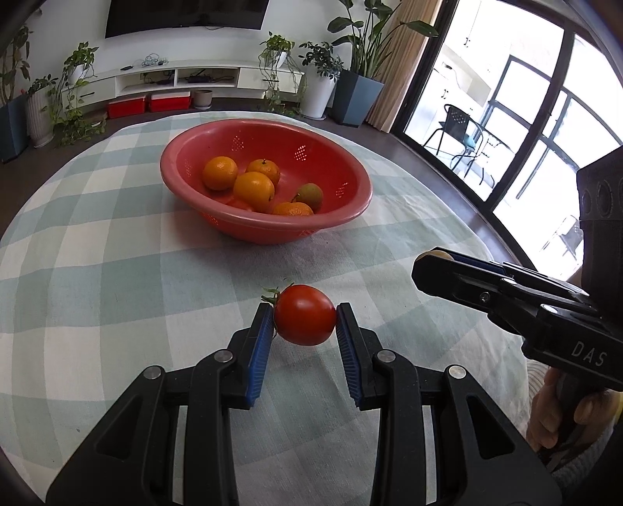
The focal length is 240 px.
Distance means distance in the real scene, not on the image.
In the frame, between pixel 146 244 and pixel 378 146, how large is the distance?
2149mm

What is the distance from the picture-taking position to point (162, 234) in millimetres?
181

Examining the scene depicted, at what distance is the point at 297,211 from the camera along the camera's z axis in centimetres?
19.4

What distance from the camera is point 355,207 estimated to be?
179 mm

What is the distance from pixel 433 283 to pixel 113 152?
391mm

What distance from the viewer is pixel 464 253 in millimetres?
284

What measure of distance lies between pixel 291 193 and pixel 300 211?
7.8 centimetres

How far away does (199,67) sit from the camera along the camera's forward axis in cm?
127.6

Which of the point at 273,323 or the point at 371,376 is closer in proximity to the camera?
the point at 371,376

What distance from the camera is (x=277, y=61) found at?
1.420 meters

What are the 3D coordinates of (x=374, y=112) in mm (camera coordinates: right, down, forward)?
(757, -1477, 2218)

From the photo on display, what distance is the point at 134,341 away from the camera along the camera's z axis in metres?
0.119

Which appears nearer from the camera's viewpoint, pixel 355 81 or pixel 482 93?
pixel 355 81

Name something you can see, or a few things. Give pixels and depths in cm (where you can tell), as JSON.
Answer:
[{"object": "red bowl", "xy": [350, 187]}, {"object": "small greenish fruit", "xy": [310, 195], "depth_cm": 23.7}, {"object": "red tomato", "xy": [305, 314], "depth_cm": 10.6}]

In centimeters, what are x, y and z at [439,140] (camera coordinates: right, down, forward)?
(153.1, -122.9, 220.2)

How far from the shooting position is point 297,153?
0.909 ft

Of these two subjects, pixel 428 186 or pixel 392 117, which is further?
pixel 392 117

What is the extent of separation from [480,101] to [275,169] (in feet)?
12.609
